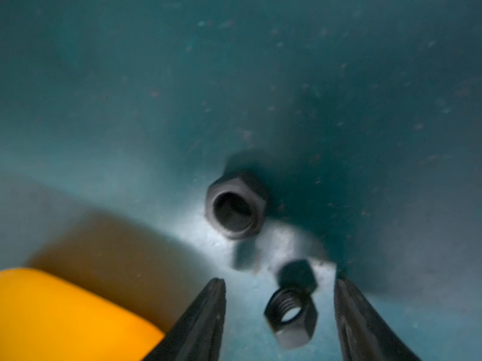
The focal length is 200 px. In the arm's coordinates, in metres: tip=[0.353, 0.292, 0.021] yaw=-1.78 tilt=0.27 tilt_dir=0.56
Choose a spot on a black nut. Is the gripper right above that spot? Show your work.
Black nut: at (292, 331)
Going straight down, the gripper lands at: (276, 278)
Gap right in the picture ≈ 0.011 m
Gap up in the picture ≈ -0.009 m
Picture right, in the arm's axes = (cos(yaw), sin(yaw)) = (cos(-1.78), sin(-1.78)) = (-0.208, -0.978)
Picture up, in the arm's axes = (-sin(yaw), cos(yaw)) = (0.978, -0.208)
Move = gap right × picture right + gap up × picture up = 0.011 × (-0.208, -0.978) + (-0.009) × (0.978, -0.208) = (-0.011, -0.009) m
Target = tip + move = (0.353, 0.292) + (-0.011, -0.009) = (0.342, 0.283) m
Length of the move = √((-0.011)² + (-0.009)²) = 0.014 m
Lined up (within 0.02 m)? 0.014 < 0.02, so yes
